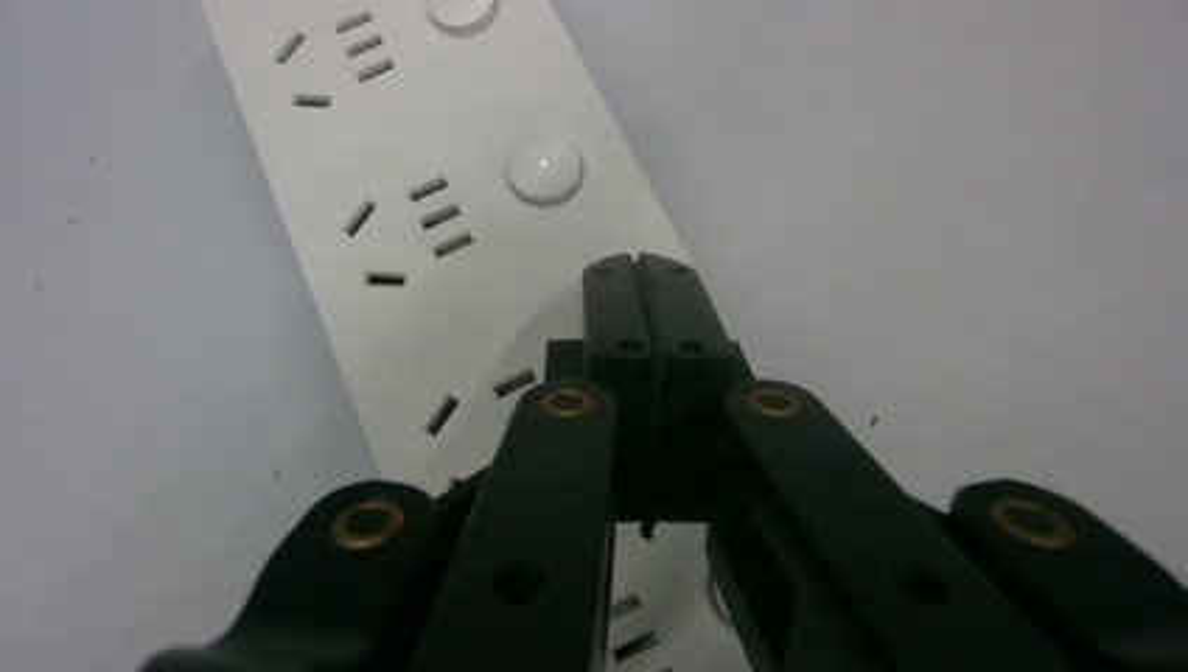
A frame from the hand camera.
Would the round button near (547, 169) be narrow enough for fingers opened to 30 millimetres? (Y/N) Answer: Y
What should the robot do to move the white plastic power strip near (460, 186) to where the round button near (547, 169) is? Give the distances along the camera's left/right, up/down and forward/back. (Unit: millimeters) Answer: 17 millimetres to the right, 3 millimetres up, 2 millimetres back
